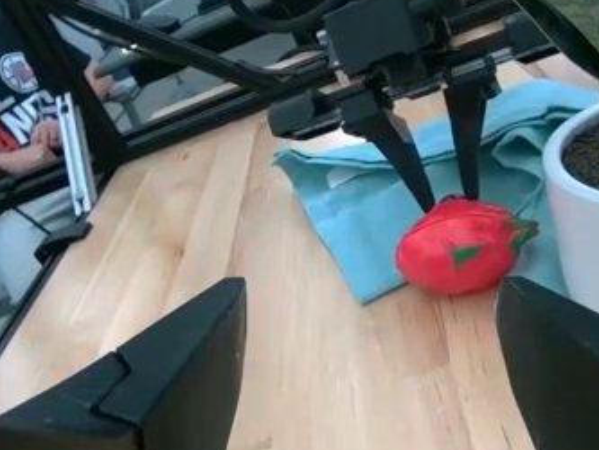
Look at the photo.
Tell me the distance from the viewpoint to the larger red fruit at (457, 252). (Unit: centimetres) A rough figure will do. 29 cm.
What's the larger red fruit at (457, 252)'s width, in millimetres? 53 mm.
